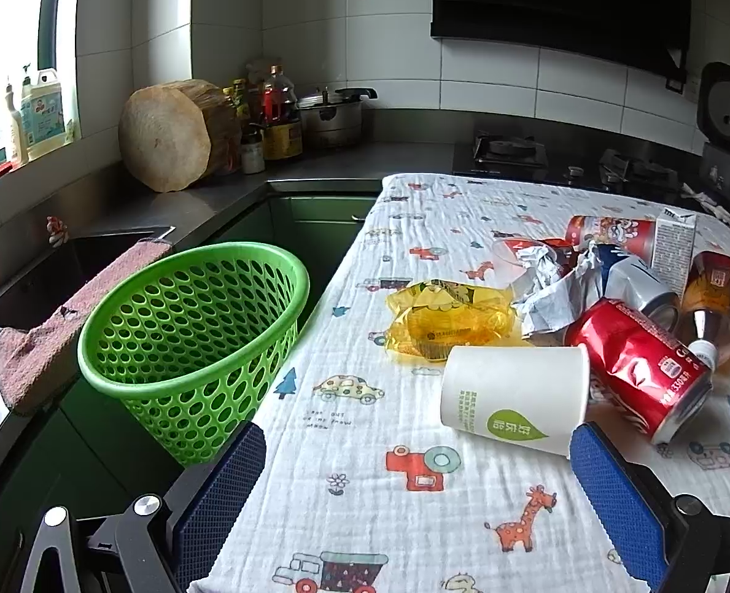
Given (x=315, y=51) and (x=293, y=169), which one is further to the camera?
(x=315, y=51)

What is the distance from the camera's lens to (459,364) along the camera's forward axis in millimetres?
211

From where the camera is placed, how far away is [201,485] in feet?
0.25

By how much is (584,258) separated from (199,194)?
0.84 m

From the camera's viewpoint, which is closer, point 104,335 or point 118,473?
point 104,335

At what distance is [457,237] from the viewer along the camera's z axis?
48.2 centimetres

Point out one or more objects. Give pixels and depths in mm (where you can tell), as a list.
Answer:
- tipped white paper cup [514, 397]: 188 mm
- dented red Coke can [638, 366]: 189 mm
- yellow wrapper [446, 321]: 270 mm
- green basket [188, 333]: 500 mm
- pink rag [65, 326]
- wooden block [175, 133]: 801 mm

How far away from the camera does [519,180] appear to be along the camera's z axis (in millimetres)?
786

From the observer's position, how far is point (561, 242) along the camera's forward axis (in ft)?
1.25

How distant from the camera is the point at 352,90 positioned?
1.02 m

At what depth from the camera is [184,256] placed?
18.38 inches

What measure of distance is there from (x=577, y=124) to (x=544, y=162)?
15.23 inches

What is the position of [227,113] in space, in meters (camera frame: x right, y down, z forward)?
(-0.342, -0.438, 0.794)

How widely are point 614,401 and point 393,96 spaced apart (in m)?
1.24

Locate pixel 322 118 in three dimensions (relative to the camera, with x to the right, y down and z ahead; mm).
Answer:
(-141, -531, 1041)

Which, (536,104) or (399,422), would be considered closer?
(399,422)

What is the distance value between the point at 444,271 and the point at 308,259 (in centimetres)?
60.4

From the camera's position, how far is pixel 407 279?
0.40 meters
